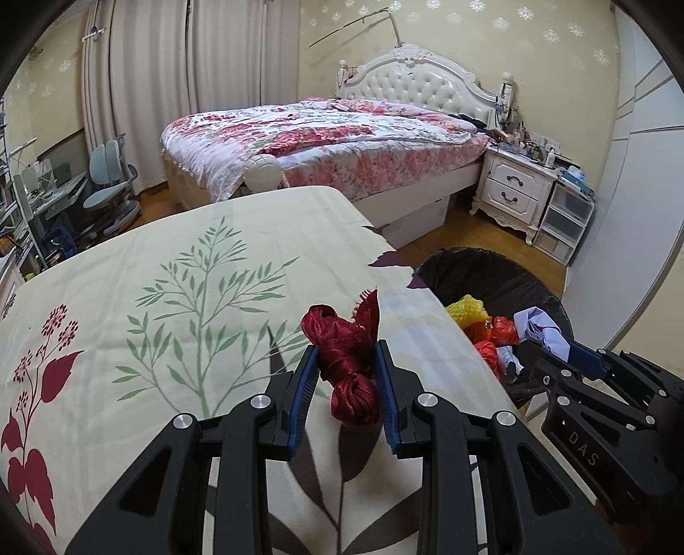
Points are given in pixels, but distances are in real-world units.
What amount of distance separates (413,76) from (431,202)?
1.52 m

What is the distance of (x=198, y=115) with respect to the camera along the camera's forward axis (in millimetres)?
1449

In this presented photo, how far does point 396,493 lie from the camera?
0.374 ft

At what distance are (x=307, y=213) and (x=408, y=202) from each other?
0.91 metres

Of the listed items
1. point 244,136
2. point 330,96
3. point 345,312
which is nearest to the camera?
point 345,312

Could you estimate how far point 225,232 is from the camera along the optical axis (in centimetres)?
29.9

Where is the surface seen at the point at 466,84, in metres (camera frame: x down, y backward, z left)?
(-1.673, -1.499, -1.014)

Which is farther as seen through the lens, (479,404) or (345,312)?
(345,312)

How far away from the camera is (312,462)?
0.416 ft

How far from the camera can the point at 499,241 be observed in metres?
1.53

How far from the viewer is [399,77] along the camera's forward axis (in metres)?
1.85

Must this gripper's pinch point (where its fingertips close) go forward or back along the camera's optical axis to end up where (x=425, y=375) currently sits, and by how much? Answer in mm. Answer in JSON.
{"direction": "forward", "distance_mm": 46}

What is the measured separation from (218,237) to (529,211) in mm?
1866

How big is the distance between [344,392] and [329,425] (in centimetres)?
6.4

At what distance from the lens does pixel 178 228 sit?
31.3cm

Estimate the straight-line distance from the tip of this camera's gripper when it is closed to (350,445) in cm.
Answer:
6.1

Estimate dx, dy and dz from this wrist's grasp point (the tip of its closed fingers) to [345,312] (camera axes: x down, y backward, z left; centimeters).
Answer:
(-1.4, -8.4, -0.1)

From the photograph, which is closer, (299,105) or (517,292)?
(517,292)

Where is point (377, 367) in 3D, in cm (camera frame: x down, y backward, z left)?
(3.2, -10.1, -1.3)

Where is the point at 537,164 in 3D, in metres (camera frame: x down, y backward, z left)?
(-0.842, -1.281, -1.322)

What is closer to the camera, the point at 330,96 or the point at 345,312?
the point at 345,312

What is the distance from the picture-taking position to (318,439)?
138 millimetres

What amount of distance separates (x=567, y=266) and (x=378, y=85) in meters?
2.37

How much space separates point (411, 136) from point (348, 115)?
50.8 centimetres

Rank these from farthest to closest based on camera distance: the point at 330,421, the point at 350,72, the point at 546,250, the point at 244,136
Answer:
the point at 350,72 → the point at 546,250 → the point at 244,136 → the point at 330,421

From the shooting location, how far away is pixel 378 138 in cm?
84.6

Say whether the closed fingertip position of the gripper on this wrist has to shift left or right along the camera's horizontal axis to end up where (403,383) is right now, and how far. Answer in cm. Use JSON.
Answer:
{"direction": "right", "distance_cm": 2.1}
